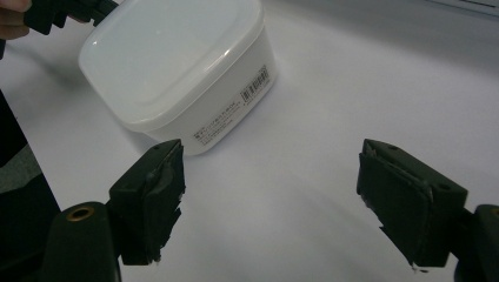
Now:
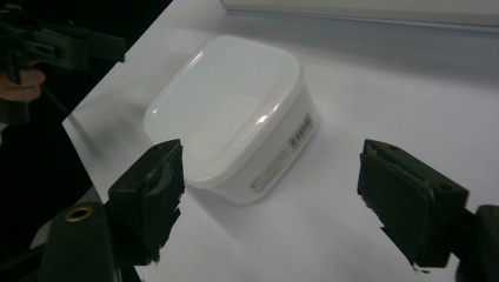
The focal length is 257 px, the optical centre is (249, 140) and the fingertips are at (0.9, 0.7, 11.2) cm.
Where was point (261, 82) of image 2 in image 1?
[215, 22]
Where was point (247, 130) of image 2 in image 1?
[193, 73]
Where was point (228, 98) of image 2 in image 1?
[177, 36]
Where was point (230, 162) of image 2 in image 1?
[171, 106]
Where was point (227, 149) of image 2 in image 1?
[170, 92]
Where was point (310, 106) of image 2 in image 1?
[268, 58]
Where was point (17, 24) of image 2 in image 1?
out of view
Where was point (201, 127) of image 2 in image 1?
[144, 65]
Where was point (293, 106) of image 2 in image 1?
[249, 52]
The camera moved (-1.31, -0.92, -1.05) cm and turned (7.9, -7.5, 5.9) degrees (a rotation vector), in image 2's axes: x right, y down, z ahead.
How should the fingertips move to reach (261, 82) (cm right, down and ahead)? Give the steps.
Same point in image 1: (215, 22)
Lens distortion: small
Without the rotation = (215, 22) rotated by (-7.9, 7.5, -5.9) degrees = (240, 66)
Parallax in x = 240 - 261 = -21 px
Pixels from centre = 240 - 249 = -9 px
Depth = (focal length * move right - pixels from centre * move ahead) / parallax = (257 * (-1.31) - (-9) * (-1.05)) / (-21) = (-336.67 - 9.45) / (-21) = -346.12 / (-21) = 16.5 cm
Right of the camera = (x - centre x) * depth / focal length = (261 - 249) * 16.5 / 257 = 0.8 cm
Down from the camera = (y - centre y) * depth / focal length = (82 - 140) * 16.5 / 257 = -3.7 cm
Offset = (right, down, depth) - fingertips = (0.8, -3.7, 16.5) - (0.9, 0.7, 11.2) = (-0.1, -4.4, 5.3) cm
Would closing now pinch that exact spot? no
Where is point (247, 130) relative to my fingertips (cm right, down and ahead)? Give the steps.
Same point in image 1: (193, 73)
Lens distortion: small
Without the rotation = (193, 73) rotated by (-7.9, 7.5, -5.9) degrees = (224, 115)
Parallax in x = 224 - 247 = -23 px
Pixels from centre = 224 - 249 = -25 px
Depth = (focal length * move right - pixels from centre * move ahead) / parallax = (257 * (-1.31) - (-25) * (-1.05)) / (-23) = (-336.67 - 26.25) / (-23) = -362.92 / (-23) = 15.8 cm
Right of the camera = (x - centre x) * depth / focal length = (247 - 249) * 15.8 / 257 = -0.1 cm
Down from the camera = (y - centre y) * depth / focal length = (130 - 140) * 15.8 / 257 = -0.6 cm
Offset = (right, down, depth) - fingertips = (-0.1, -0.6, 15.8) - (0.9, 0.7, 11.2) = (-1.0, -1.3, 4.6) cm
Would closing now pinch that exact spot? no
